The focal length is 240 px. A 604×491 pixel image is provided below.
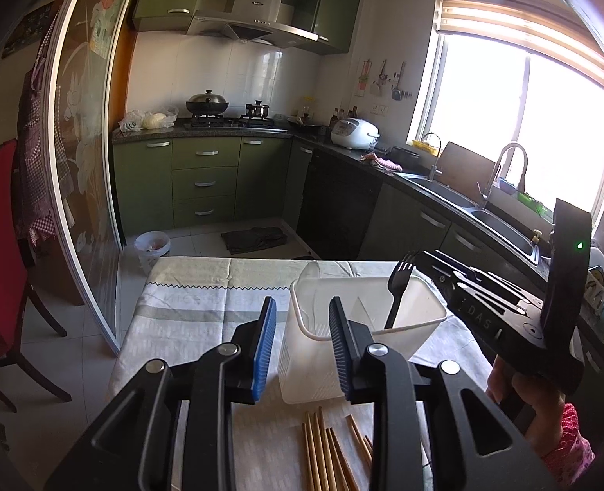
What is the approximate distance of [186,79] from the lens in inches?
56.79

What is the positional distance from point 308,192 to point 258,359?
5.308 ft

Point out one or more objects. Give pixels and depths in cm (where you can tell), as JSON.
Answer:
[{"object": "white plastic utensil holder", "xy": [396, 347]}, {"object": "clear plastic spoon", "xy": [310, 279]}, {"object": "black fork", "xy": [397, 290], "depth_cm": 21.8}, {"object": "cloth-covered table", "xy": [210, 302], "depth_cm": 35.9}]

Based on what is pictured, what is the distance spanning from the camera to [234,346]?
3.21 inches

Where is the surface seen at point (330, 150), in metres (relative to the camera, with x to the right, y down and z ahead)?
(0.174, -0.572, 1.372)

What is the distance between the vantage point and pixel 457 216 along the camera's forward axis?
2.649 ft

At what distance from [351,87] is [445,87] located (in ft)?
2.786

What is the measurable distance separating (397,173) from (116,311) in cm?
164.1

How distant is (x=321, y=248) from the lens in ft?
5.395

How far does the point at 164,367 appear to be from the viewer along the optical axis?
0.065 meters

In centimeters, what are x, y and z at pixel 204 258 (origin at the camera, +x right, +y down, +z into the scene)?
(-19.1, 2.6, 44.5)

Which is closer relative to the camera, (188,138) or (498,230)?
(498,230)

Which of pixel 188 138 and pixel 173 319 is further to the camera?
pixel 188 138

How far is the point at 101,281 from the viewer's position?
0.813m

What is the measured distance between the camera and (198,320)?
0.325 meters

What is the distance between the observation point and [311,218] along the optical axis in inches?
66.07

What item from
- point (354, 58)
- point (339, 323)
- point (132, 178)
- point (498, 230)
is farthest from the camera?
point (354, 58)

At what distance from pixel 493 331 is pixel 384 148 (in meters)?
1.645
